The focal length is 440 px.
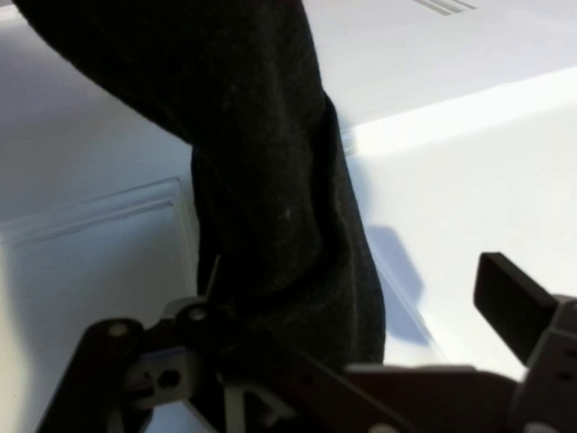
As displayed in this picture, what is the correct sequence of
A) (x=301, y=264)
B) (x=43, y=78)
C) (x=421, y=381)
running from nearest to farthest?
1. (x=421, y=381)
2. (x=301, y=264)
3. (x=43, y=78)

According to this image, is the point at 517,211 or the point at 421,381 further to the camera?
the point at 517,211

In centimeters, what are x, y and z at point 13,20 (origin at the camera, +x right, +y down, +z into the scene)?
(-42.2, -30.1, 66.4)

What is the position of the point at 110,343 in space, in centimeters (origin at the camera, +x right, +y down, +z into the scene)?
(-4.1, 2.9, 10.0)

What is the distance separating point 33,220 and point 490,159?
1.106 ft

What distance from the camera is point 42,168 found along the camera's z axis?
1.159ft

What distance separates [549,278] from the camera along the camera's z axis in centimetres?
25.2

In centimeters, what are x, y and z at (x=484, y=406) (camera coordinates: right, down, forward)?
(3.8, 3.7, 8.6)

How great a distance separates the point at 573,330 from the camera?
0.11m

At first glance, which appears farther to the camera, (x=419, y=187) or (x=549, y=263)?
(x=419, y=187)

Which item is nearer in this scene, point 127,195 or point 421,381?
point 421,381

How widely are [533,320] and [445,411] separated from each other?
59 mm

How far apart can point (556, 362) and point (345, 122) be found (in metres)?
0.28

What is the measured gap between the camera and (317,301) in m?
0.14

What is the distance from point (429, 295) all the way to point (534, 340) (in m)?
0.12

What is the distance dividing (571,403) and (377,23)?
504 millimetres

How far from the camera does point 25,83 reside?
0.48 m

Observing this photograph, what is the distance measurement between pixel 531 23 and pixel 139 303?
0.47 metres

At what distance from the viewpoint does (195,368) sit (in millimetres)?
114

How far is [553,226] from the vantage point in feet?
0.92

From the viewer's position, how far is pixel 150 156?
13.93 inches

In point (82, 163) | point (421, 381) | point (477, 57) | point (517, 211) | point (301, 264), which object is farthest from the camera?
point (477, 57)

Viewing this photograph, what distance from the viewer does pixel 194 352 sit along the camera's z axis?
0.10 meters
